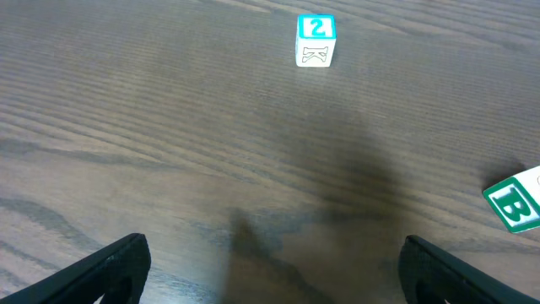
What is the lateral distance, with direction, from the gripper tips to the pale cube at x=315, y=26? right 1.4 in
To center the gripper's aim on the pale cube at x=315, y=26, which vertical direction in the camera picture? up
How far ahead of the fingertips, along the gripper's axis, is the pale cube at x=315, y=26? around 6.7 in
